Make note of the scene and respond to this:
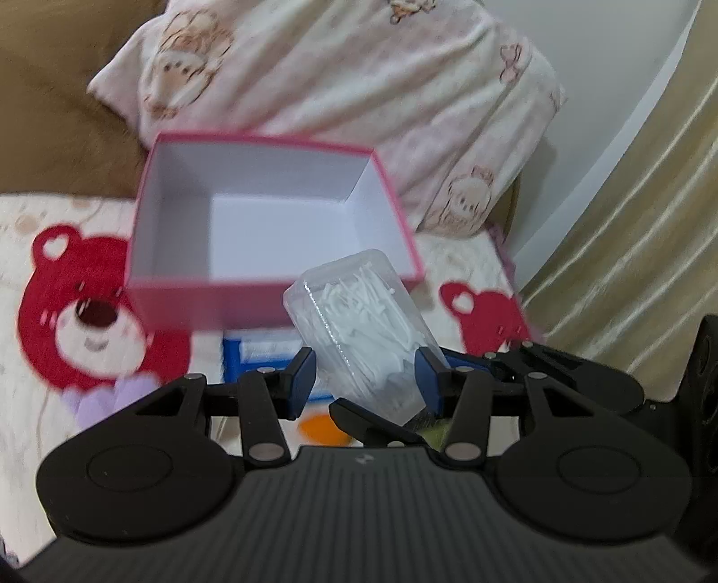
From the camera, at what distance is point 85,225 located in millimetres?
312

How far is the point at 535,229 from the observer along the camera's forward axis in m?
0.959

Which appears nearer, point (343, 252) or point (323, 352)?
point (323, 352)

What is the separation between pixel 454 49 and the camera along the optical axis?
363 millimetres

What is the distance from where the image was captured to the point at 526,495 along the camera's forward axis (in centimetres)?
4.5

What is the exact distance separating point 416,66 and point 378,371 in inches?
15.67

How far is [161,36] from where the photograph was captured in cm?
26.0

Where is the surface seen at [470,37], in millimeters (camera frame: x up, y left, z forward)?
(331, -151, 358)

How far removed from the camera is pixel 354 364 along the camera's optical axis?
143 millimetres

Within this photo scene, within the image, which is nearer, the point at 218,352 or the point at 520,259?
the point at 218,352

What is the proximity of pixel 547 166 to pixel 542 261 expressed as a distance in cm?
32.6

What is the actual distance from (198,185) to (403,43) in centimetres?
32.5

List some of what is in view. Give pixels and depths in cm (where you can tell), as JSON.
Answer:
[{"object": "pink box", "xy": [274, 215], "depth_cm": 44.1}, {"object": "bedspread", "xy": [27, 251]}, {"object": "pillow", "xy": [341, 85], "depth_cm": 37.6}]

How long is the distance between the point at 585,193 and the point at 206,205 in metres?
0.975

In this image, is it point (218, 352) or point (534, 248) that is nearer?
point (218, 352)

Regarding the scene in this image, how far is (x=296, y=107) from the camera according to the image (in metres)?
0.379

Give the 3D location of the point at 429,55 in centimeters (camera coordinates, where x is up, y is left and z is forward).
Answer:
(29.2, -8.9, 36.6)

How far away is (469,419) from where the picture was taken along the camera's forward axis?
71 millimetres
